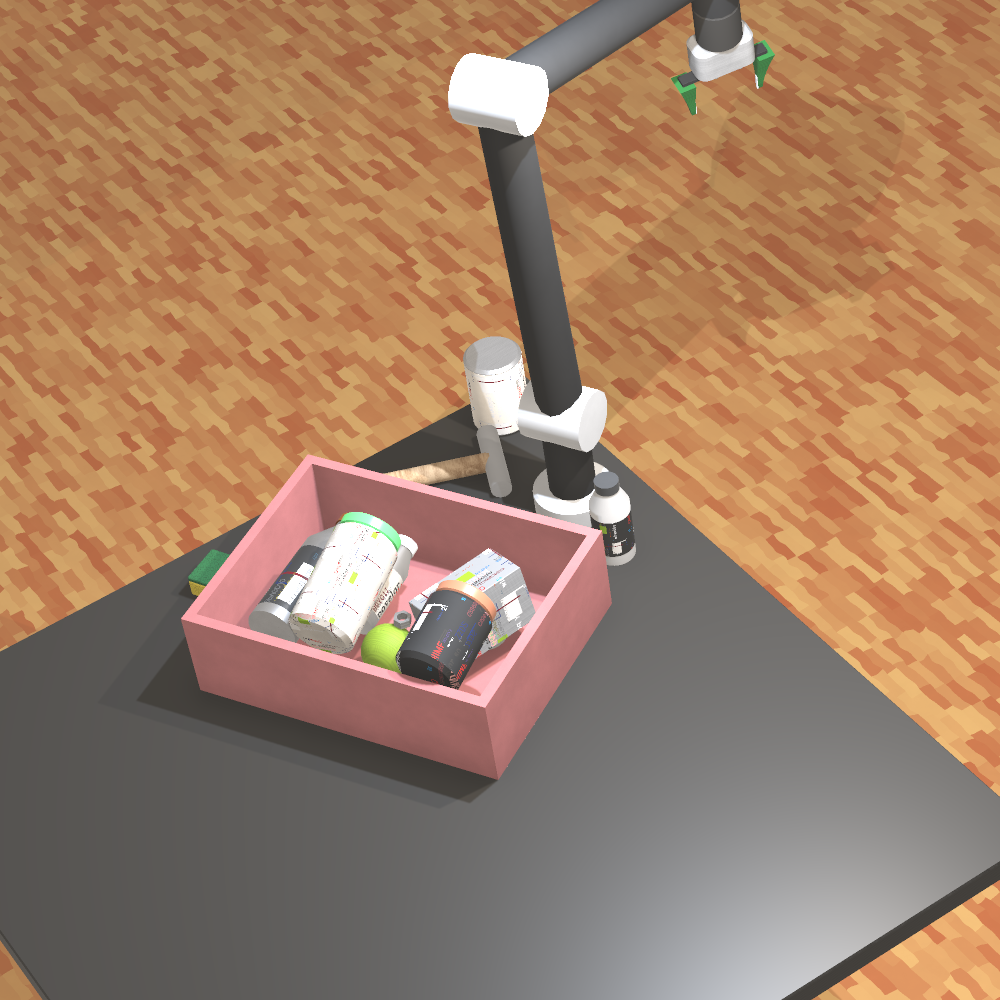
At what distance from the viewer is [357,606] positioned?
3449 millimetres

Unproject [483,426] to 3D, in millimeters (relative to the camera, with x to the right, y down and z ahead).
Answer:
(-21, -93, 3811)

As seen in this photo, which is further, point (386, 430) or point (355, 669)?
point (386, 430)

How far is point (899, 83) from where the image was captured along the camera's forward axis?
564.5 cm

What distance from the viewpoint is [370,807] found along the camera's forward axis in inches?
133.73

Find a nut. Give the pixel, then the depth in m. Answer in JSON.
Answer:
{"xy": [402, 616], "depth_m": 3.516}

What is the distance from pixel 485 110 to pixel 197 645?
2.395 feet

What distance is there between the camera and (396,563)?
356.0cm

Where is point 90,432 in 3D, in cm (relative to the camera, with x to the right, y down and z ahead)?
(-70.7, -11.6, 518.9)

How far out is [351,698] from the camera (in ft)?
11.258

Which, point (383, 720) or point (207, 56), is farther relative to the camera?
point (207, 56)

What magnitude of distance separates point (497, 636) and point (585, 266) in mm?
1943

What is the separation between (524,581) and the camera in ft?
11.488

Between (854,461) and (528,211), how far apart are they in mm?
1661

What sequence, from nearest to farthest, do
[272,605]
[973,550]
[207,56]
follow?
[272,605] < [973,550] < [207,56]

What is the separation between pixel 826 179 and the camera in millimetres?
5457

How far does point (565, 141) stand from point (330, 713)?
2376 millimetres

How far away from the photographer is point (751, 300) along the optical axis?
523.1 centimetres
